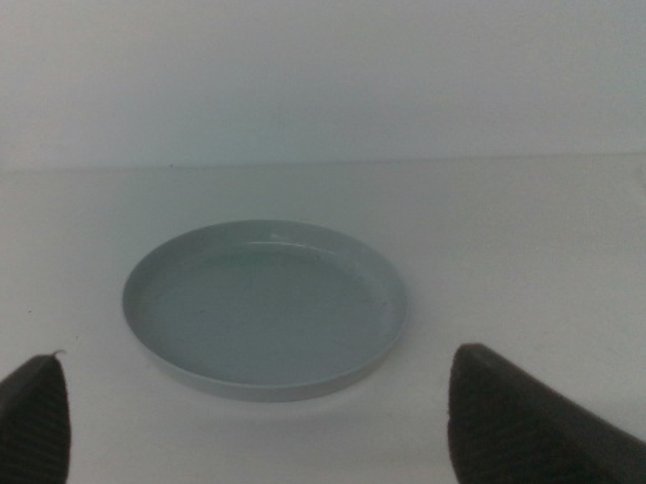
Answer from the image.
> Compute the distance along the gripper's forward axis from the finger tips to the grey bowl near x=264, y=299. Measure in mm. Tell me briefly.
That'd be 284 millimetres.
> How far do I need to slide sideways to line up with the grey bowl near x=264, y=299? Measure in mm. Tell me briefly.
14 millimetres right, more or less.
